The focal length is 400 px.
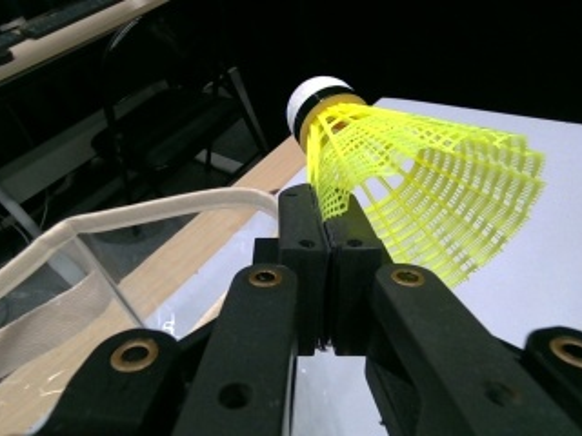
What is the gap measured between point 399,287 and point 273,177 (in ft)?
1.588

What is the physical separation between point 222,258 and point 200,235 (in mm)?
65

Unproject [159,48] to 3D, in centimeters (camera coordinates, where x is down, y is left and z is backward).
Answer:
(-46.3, 35.9, -106.7)

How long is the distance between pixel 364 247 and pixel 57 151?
1.686 metres

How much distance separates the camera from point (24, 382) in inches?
14.86

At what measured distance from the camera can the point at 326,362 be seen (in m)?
0.321

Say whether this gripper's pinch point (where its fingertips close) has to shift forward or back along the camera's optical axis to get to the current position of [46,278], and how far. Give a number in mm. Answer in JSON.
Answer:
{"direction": "forward", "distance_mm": 91}

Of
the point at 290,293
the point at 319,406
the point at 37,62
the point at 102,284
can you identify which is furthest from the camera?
the point at 37,62

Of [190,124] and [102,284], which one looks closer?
[102,284]

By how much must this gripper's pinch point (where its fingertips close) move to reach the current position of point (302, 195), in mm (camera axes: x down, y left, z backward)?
(-9, 5, -3)

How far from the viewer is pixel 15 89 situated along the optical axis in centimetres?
85.4

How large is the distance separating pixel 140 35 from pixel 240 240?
74.7cm

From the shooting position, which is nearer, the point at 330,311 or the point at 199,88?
the point at 330,311

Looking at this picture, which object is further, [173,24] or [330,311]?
[173,24]

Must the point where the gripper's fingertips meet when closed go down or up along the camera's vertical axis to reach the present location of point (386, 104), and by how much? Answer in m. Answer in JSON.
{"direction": "up", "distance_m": 0.175}

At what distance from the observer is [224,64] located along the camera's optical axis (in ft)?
4.146

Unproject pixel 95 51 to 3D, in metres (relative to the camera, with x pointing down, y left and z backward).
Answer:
(-0.413, 0.486, -0.970)

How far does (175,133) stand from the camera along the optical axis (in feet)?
3.902

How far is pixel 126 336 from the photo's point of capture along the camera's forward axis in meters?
0.063

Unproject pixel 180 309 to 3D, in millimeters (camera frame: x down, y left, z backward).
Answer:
(91, 109, -390)

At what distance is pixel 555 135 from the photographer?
0.463 meters

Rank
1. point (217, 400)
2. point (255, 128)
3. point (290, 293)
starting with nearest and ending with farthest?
point (217, 400) → point (290, 293) → point (255, 128)

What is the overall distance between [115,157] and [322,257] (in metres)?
1.182

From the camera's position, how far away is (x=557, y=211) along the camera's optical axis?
382mm

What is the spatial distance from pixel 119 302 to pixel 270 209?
0.117 m

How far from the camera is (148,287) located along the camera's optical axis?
42.8 centimetres

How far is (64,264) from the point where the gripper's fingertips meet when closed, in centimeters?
15.5
